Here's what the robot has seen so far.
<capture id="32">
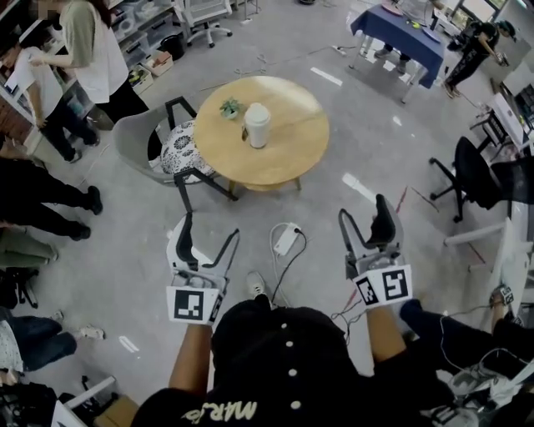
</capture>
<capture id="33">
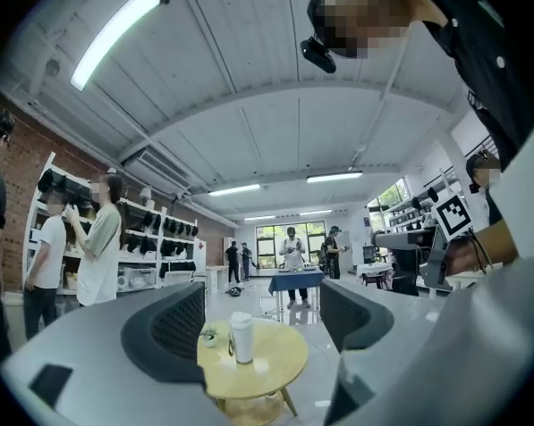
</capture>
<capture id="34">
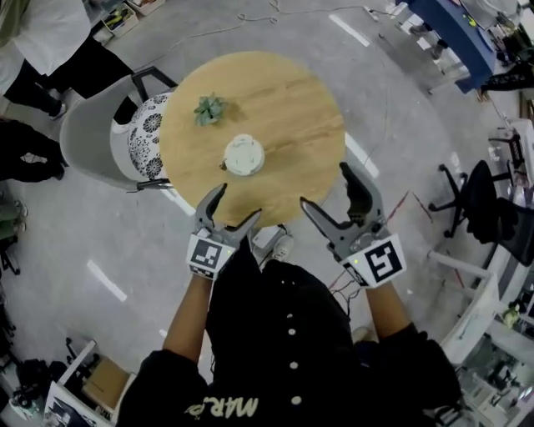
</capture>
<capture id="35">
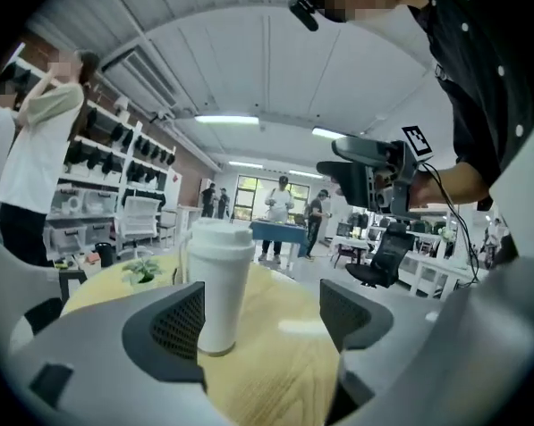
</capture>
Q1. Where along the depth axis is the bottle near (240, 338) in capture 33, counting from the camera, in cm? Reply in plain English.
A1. The depth is 38 centimetres.

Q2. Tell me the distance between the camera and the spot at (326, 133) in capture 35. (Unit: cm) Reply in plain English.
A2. The depth is 216 centimetres.

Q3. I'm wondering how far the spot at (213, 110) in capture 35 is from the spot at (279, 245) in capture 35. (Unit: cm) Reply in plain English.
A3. They're about 320 centimetres apart.

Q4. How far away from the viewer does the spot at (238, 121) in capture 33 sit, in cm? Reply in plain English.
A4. About 170 centimetres.

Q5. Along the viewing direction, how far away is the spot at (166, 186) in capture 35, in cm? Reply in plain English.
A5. That's 241 centimetres.

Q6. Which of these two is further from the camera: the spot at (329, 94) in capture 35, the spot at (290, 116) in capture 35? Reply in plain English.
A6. Looks like the spot at (290, 116) in capture 35.

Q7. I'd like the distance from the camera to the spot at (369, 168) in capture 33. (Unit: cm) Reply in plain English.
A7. 276 centimetres, roughly.

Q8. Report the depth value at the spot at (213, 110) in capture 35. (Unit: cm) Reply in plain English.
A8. Roughly 237 centimetres.

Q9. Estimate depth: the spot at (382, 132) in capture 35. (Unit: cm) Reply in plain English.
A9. Approximately 203 centimetres.

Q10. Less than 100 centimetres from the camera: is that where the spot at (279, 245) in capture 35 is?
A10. Nope

